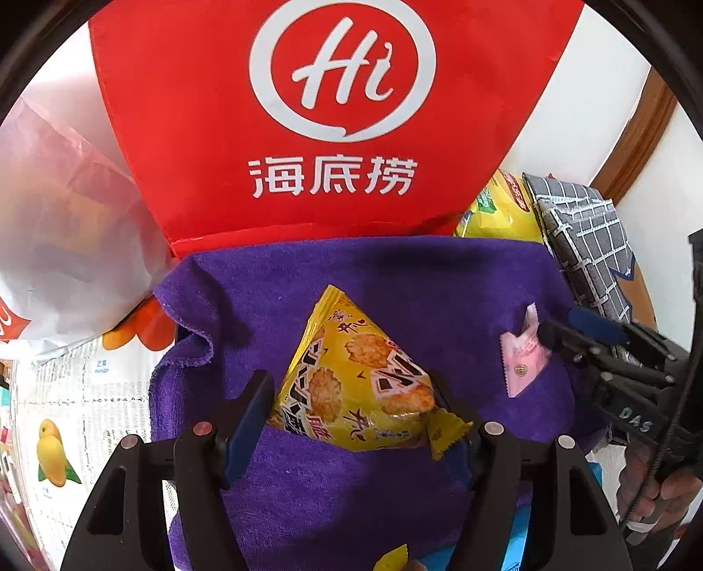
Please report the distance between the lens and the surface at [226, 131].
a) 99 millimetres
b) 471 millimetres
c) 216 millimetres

a) 99 millimetres

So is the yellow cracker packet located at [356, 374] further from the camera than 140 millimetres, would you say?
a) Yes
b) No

b) No

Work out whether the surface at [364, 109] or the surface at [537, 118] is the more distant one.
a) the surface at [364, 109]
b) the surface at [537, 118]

b) the surface at [537, 118]

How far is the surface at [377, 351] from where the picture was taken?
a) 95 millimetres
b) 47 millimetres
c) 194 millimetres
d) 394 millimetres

a) 95 millimetres

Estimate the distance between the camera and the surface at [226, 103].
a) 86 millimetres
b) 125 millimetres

a) 86 millimetres

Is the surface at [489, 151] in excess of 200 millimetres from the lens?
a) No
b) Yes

a) No

